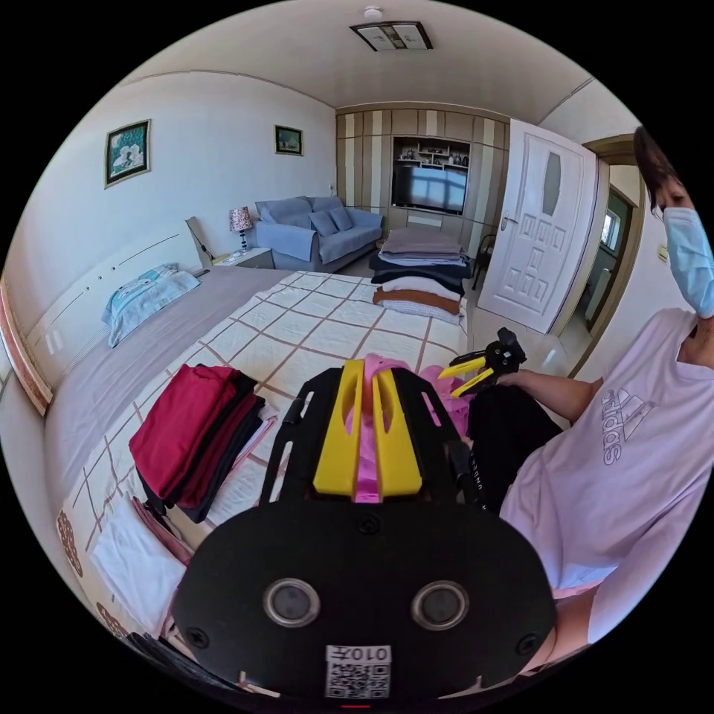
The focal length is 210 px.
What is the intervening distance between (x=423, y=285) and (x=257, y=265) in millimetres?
1894

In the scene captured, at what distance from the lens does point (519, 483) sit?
340 millimetres

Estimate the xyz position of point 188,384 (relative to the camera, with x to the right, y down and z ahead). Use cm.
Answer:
(-37.4, 4.3, 36.5)

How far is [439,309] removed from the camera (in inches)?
31.26

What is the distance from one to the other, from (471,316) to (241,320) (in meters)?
2.218

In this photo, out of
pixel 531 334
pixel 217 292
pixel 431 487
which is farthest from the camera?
pixel 531 334

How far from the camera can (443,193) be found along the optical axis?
278.5 centimetres

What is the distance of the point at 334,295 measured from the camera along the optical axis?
98.0 centimetres

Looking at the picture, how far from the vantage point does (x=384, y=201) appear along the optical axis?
318.7 cm

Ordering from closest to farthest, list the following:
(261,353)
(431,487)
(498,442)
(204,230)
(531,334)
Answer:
(431,487)
(498,442)
(261,353)
(204,230)
(531,334)

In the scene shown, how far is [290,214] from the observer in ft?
7.014

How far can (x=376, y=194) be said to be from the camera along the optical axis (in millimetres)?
3146

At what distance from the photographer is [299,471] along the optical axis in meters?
0.065

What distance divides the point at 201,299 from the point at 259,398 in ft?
3.525

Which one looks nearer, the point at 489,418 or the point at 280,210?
the point at 489,418

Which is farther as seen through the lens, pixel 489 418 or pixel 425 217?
pixel 425 217

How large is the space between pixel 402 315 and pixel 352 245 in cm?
220.4

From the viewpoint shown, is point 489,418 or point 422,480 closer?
point 422,480

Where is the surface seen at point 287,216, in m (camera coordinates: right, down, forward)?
(-0.882, -1.806, 2.097)

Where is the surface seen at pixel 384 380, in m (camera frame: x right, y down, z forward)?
(0.013, 0.008, 0.108)

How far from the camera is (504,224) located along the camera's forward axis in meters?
1.514

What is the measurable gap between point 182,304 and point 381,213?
147.85 inches

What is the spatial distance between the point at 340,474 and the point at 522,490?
49.7 centimetres
